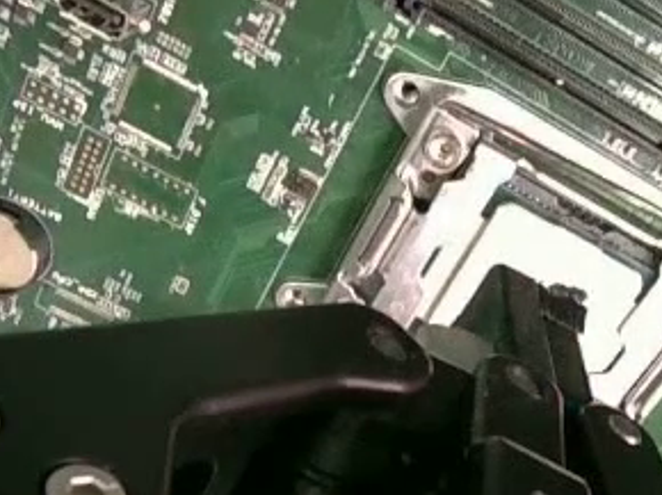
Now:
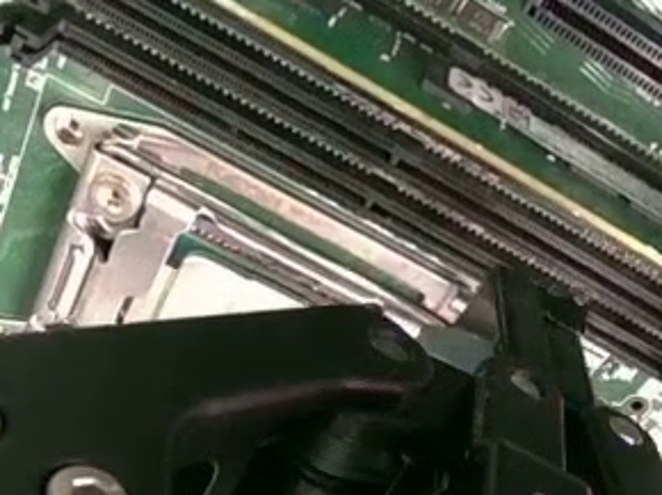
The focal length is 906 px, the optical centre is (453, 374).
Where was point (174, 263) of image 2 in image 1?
[486, 213]
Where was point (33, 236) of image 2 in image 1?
[348, 198]
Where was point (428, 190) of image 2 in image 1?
out of view
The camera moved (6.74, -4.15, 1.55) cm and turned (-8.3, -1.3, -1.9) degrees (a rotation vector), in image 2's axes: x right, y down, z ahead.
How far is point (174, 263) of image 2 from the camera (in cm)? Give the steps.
Same point in image 1: (486, 213)
Lens distortion: small
Without the rotation = (486, 213) rotated by (8.3, 1.3, 1.9) degrees = (516, 74)
Disparity in x = 516 − 174 = 342 px
Pixels from centre = 516 − 453 = 63 px
Depth = (focal length × move right − pixels from centre × move ahead) ÷ disparity = (906 × 6.74 − 63 × 1.55) ÷ 342 = (6106.44 − 97.65) ÷ 342 = 6008.79 ÷ 342 = 17.6 cm
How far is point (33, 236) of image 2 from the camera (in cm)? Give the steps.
Same point in image 1: (348, 198)
Lens distortion: small
Without the rotation = (348, 198) rotated by (8.3, 1.3, 1.9) degrees = (373, 54)
Disparity in x = 373 − 33 = 340 px
Pixels from centre = 373 − 453 = -80 px
Depth = (focal length × move right − pixels from centre × move ahead) ÷ disparity = (906 × 6.74 − (-80) × 1.55) ÷ 340 = (6106.44 − (-124)) ÷ 340 = 6230.44 ÷ 340 = 18.3 cm
